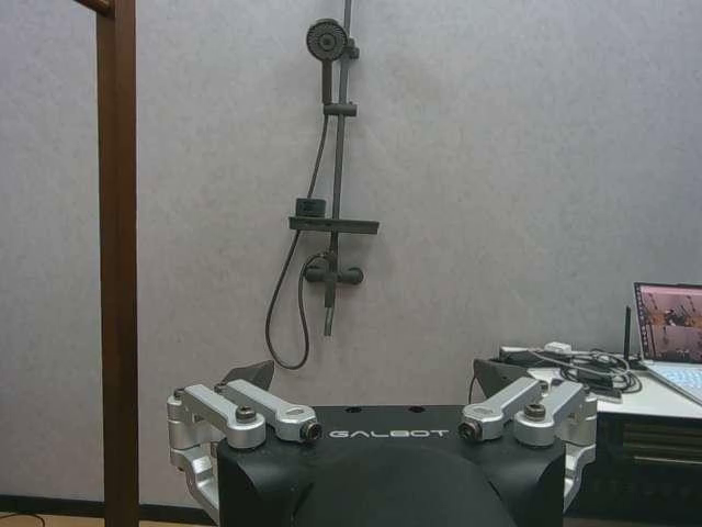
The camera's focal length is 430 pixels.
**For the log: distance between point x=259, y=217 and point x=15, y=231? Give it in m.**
0.87

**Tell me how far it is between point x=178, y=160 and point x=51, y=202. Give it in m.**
0.48

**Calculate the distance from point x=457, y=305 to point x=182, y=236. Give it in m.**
0.98

